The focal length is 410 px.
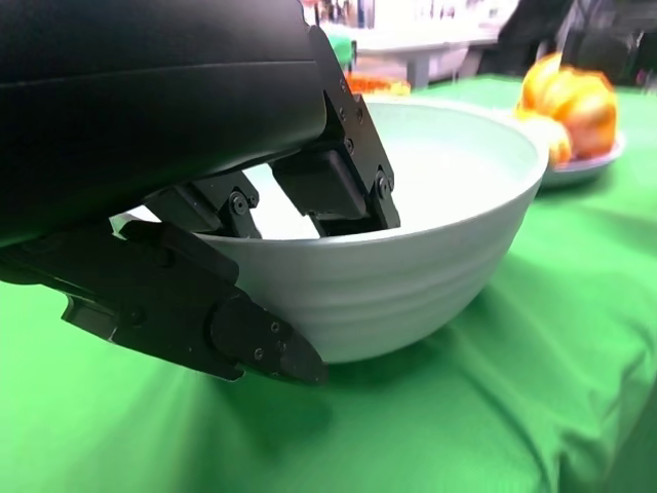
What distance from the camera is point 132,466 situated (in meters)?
0.158

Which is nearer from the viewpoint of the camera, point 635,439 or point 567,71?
point 635,439

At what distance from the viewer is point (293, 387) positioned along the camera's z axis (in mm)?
188

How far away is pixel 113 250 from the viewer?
87 millimetres

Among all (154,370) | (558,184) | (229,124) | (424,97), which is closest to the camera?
(229,124)

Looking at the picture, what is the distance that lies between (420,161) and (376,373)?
0.545 ft

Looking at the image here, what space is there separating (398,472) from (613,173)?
37.3 centimetres

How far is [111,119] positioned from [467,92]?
0.762 m

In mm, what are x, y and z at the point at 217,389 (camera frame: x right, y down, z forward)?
(-56, 67, 190)

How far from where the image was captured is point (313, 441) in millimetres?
164

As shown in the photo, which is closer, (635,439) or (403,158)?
(635,439)

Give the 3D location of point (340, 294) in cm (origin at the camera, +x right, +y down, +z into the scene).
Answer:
(0.1, 1.6, 14.0)

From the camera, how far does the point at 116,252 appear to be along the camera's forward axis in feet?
0.286

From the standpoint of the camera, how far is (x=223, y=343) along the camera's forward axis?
109mm

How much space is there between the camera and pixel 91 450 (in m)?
0.165

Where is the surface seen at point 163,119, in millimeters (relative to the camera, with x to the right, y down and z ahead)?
(-30, -22, 71)

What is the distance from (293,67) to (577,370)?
18.3 centimetres

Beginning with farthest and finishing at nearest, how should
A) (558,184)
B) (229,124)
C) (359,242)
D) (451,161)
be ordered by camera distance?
1. (558,184)
2. (451,161)
3. (359,242)
4. (229,124)

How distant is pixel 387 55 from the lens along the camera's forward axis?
125.0 cm

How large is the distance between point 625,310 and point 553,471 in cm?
11.7

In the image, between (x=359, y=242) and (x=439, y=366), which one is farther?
(x=439, y=366)

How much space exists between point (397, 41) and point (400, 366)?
139.4cm

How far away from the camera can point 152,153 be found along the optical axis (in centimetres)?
7.0
